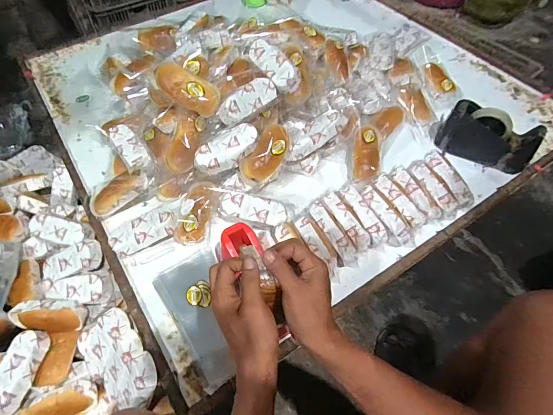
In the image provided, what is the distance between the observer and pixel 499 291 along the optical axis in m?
0.995

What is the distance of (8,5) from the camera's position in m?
1.875

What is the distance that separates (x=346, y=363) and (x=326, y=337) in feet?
0.115

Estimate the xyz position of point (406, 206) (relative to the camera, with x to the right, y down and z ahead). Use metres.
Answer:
(0.269, -0.002, 0.729)

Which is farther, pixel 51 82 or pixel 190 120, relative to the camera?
pixel 51 82

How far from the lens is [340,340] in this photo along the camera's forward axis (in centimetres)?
38.0

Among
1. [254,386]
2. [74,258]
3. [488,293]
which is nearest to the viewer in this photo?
[254,386]

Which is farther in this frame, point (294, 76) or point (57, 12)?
point (57, 12)

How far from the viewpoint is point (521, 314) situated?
0.518 metres

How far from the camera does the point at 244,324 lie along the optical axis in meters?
0.352

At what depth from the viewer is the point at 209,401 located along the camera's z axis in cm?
53.7

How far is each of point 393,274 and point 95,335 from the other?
0.583 m

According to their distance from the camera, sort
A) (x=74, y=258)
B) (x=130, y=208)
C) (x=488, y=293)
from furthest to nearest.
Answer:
(x=488, y=293)
(x=130, y=208)
(x=74, y=258)

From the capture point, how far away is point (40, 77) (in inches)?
40.20

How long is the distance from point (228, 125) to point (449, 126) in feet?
1.824

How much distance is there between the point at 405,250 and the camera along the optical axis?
2.401 ft

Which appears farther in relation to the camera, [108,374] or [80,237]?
[80,237]

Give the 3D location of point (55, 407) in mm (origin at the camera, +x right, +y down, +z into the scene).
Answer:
(-408, 368, 588)

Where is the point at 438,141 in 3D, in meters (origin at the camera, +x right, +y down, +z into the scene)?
(0.407, -0.168, 0.894)

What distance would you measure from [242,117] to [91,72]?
65.5cm

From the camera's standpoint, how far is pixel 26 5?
1957mm

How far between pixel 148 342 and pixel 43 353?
0.226m

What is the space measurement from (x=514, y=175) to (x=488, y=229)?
1.193 feet
